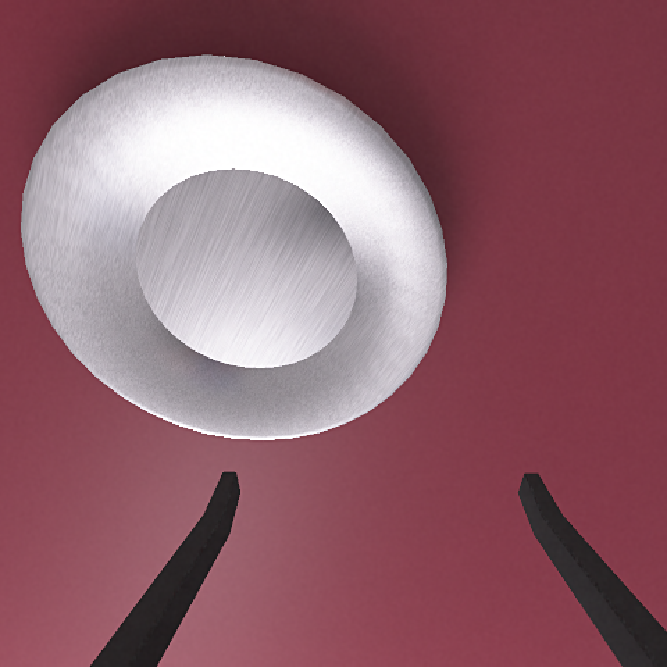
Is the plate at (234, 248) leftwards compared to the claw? Yep
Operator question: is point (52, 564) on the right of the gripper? Nope
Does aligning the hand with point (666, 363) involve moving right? Yep
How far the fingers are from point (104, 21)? About 19.0 cm
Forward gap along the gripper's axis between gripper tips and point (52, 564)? About 9.6 cm
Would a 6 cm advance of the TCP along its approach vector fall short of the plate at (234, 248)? Yep
